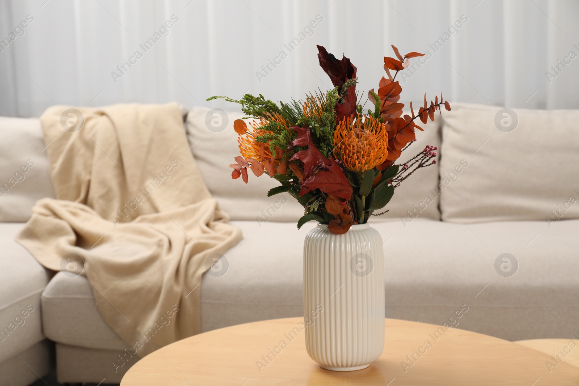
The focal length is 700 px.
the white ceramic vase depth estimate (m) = 1.18
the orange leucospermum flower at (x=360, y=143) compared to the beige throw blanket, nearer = orange leucospermum flower
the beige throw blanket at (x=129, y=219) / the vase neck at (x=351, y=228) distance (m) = 1.41
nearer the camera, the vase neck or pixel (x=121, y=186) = vase neck
